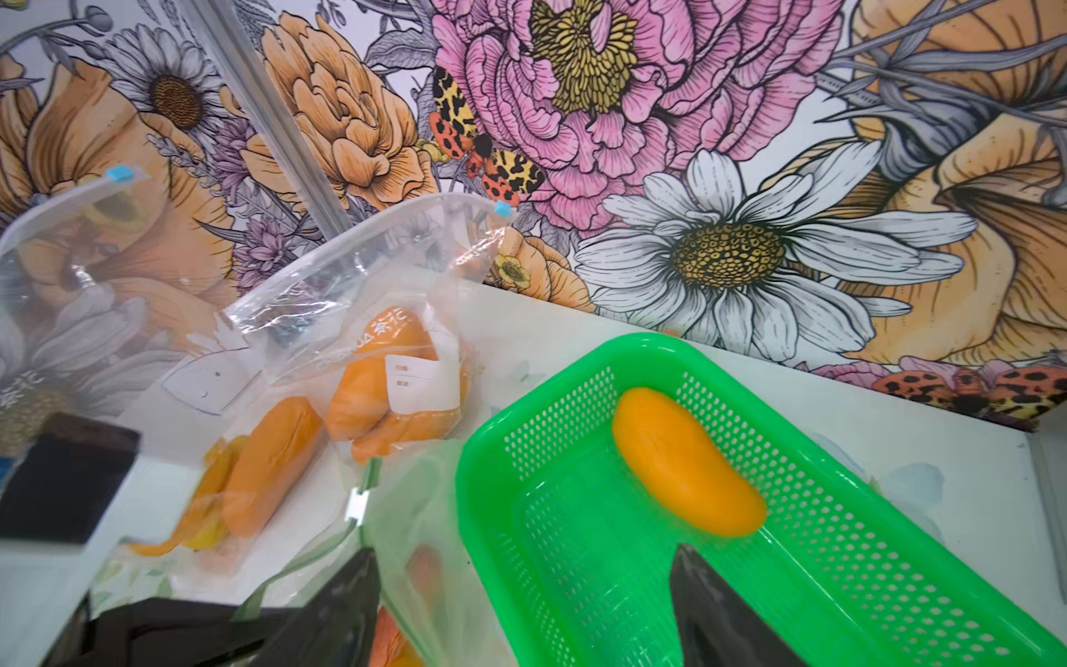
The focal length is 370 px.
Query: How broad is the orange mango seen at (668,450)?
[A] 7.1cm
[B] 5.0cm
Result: A
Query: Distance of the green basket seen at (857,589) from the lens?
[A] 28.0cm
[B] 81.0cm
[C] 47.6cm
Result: A
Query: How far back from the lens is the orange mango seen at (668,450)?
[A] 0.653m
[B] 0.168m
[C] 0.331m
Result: C
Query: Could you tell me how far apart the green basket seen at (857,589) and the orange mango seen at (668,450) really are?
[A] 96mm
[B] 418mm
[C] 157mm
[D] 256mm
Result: C
